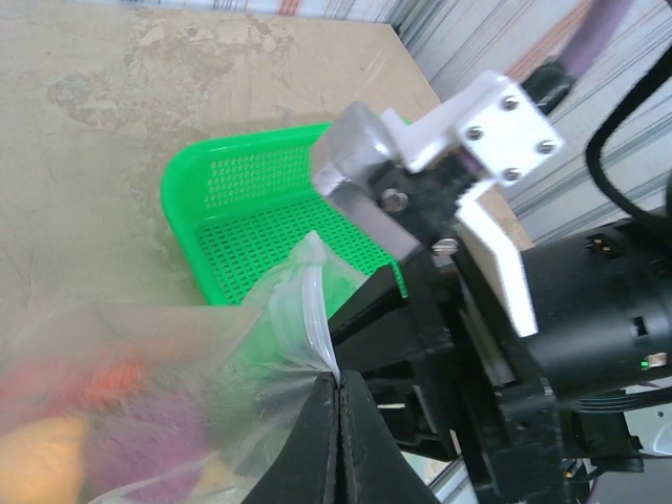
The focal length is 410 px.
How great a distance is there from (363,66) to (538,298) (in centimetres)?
70.1

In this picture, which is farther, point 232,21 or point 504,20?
point 504,20

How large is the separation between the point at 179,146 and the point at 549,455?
479mm

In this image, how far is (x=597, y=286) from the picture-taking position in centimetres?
12.9

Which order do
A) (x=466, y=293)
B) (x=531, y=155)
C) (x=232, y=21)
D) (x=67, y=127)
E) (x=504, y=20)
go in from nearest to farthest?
(x=531, y=155) < (x=466, y=293) < (x=67, y=127) < (x=232, y=21) < (x=504, y=20)

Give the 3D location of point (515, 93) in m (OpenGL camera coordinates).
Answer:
(0.039, 0.033, -0.087)

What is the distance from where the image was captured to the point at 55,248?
14.77 inches

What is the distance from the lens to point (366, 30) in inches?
31.56

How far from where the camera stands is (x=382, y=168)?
106 mm

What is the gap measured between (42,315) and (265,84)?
1.371ft

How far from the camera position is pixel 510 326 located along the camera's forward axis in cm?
12.3

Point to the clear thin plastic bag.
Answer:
[159,383]

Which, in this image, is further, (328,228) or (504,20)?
(504,20)

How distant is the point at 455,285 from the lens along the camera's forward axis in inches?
5.65

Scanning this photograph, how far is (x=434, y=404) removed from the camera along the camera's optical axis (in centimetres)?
13.4

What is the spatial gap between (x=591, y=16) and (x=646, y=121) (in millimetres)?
713

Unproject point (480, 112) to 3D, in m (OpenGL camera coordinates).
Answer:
(0.032, 0.030, -0.089)

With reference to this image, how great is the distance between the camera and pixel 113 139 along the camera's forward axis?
450 mm
